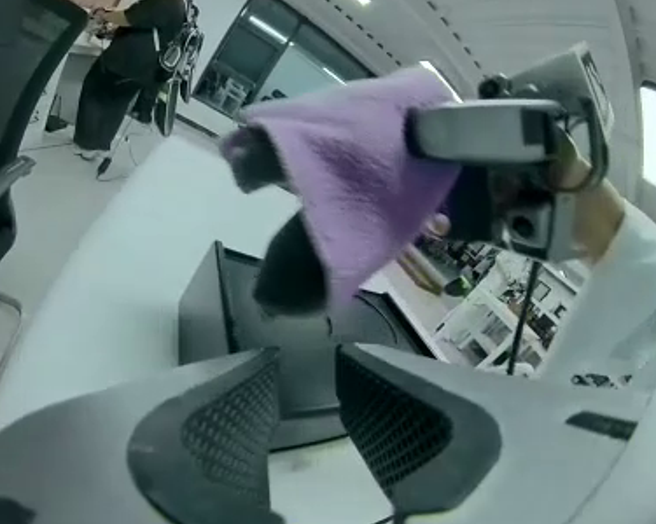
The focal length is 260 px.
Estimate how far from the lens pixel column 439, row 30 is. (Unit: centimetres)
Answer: The camera is 221.4 centimetres from pixel column 439, row 30.
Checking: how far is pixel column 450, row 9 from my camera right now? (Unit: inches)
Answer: That's 75.1 inches.
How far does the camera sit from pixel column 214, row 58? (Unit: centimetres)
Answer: That's 323.3 centimetres.
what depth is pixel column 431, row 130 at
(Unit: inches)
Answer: 4.3 inches.
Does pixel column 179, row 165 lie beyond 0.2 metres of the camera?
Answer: Yes
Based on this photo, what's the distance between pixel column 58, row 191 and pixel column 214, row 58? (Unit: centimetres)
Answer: Straight line: 358.8 centimetres.
